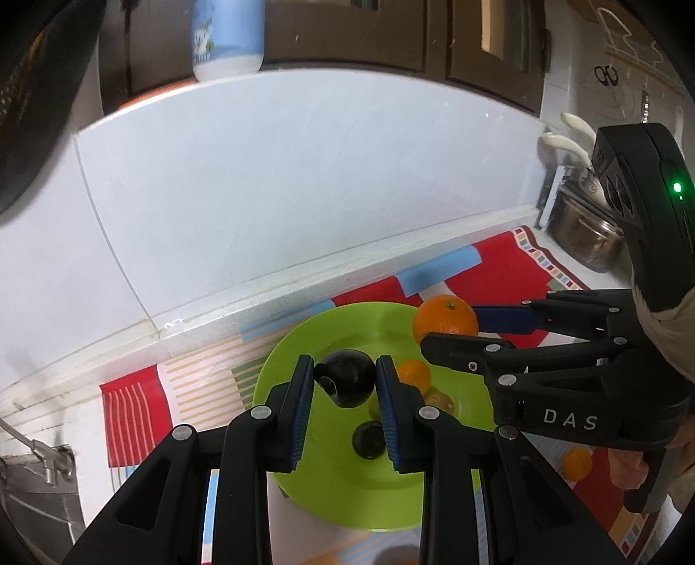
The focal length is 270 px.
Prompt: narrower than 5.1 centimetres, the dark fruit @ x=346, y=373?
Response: Yes.

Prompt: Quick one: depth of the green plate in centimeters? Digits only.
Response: 15.5

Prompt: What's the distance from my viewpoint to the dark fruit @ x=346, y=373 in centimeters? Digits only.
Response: 11.1

